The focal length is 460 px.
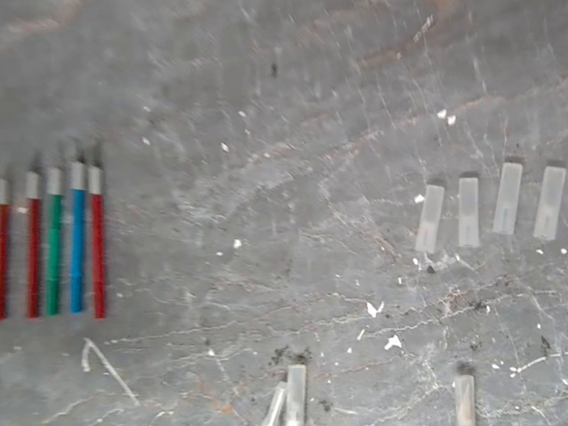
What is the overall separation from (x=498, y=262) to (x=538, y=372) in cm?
6.7

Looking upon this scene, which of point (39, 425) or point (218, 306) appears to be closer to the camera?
point (218, 306)

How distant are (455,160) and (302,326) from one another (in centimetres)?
14.9

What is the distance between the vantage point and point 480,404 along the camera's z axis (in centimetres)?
26.1

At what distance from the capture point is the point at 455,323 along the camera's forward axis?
0.896 feet

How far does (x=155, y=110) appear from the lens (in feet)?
1.296

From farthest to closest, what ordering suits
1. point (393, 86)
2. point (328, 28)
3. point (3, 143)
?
point (3, 143), point (328, 28), point (393, 86)

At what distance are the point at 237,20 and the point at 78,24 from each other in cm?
15.5

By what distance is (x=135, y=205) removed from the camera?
39.4cm

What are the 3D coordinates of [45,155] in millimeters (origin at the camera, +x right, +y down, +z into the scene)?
(-198, -44, 442)

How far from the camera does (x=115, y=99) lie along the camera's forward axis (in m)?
0.415

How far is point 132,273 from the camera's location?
1.274 ft

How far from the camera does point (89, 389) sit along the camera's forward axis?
39.6 centimetres

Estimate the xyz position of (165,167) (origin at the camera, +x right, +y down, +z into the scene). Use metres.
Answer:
(-0.088, -0.032, 0.384)

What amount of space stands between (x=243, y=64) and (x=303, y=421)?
0.246 meters

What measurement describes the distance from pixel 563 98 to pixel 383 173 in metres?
0.121

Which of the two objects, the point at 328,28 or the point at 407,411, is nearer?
the point at 407,411

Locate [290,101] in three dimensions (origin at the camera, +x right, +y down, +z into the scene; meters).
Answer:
(0.008, -0.075, 0.342)

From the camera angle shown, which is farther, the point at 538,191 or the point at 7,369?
the point at 7,369

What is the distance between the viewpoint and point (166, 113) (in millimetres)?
390

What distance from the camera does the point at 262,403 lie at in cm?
32.7

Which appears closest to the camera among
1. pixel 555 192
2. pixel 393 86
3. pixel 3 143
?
pixel 555 192

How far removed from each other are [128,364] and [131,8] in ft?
0.887
